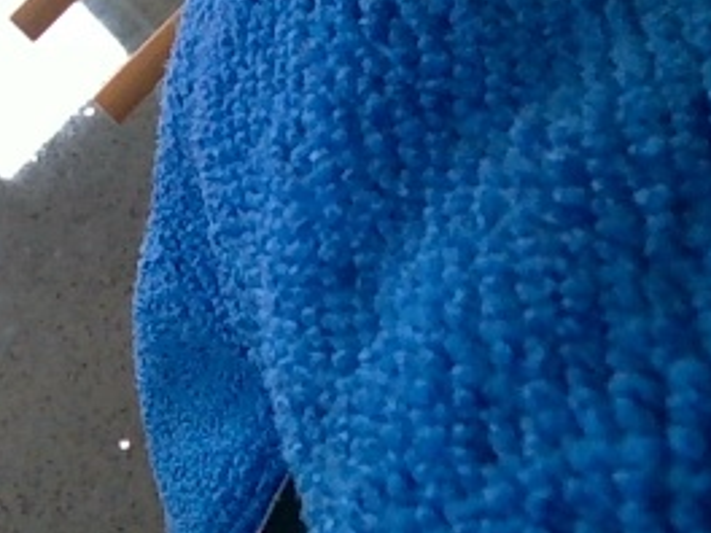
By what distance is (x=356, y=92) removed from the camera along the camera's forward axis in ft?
0.226

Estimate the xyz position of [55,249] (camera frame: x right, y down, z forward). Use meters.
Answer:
(-0.152, -0.009, 0.538)

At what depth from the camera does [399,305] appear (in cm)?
6.6

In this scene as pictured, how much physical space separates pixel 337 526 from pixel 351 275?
15 millimetres

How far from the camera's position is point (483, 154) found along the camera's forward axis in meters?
0.066

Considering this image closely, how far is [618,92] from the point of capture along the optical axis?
0.063 metres

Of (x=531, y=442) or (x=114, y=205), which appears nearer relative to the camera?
(x=531, y=442)

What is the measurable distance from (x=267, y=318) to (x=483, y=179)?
1.8 cm

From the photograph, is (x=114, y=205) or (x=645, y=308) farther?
(x=114, y=205)

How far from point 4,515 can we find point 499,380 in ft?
1.423

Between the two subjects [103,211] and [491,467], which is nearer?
[491,467]

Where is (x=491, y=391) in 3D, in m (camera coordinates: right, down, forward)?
(0.008, 0.007, 0.062)

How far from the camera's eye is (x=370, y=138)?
68 millimetres

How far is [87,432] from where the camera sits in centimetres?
45.6

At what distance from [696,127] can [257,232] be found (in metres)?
0.030

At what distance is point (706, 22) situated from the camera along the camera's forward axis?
63 mm

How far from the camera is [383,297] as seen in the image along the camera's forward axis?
67 millimetres

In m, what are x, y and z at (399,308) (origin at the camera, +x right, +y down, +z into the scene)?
(0.003, 0.002, 0.066)

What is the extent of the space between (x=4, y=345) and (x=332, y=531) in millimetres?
482

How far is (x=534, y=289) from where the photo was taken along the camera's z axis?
6.1cm
